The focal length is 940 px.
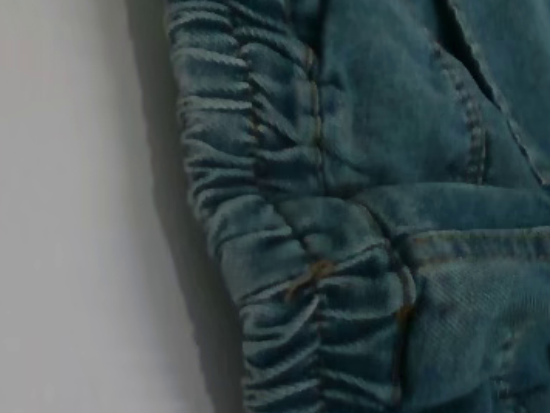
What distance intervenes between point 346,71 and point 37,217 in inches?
3.78

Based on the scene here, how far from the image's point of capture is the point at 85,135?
0.700 ft

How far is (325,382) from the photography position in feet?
0.703

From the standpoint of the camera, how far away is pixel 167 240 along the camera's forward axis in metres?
0.219

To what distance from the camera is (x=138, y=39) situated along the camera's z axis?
234 mm

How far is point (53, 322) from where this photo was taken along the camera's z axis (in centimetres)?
19.2

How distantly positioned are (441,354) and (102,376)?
0.085m

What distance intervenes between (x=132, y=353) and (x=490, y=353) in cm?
9.9

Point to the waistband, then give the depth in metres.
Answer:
(283,245), 0.215 metres

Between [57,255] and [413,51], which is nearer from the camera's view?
[57,255]

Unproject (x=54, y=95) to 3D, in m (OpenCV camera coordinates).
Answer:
(-0.049, -0.025, 0.212)

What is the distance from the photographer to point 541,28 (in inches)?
13.82

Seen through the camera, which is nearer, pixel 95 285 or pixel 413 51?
pixel 95 285

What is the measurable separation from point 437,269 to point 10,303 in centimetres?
10.3

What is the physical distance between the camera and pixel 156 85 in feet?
0.764

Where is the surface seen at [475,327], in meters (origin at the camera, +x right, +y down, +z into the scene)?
(0.050, 0.030, 0.237)

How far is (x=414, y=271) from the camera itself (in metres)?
0.227
